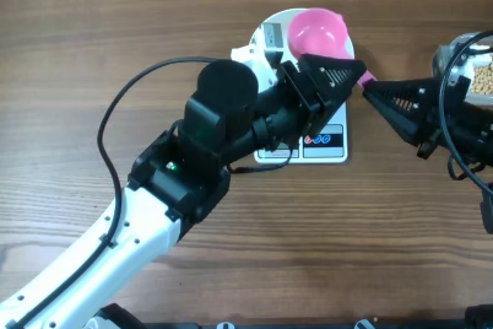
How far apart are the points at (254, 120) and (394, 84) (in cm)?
17.9
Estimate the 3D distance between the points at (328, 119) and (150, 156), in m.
0.222
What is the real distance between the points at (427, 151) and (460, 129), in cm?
5.8
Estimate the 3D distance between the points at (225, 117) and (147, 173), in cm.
9.5
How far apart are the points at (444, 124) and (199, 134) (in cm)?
25.7
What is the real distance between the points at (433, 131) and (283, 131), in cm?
16.2
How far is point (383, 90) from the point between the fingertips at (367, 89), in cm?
1.9
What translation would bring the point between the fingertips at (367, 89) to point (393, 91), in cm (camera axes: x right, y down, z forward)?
2.9, 0.3, -0.4
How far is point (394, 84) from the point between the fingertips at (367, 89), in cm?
3.1
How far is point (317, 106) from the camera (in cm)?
57.1
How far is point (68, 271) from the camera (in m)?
0.453
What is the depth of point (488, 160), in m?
0.626
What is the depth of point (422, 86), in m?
0.633
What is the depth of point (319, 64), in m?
0.607
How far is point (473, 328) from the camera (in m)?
0.701
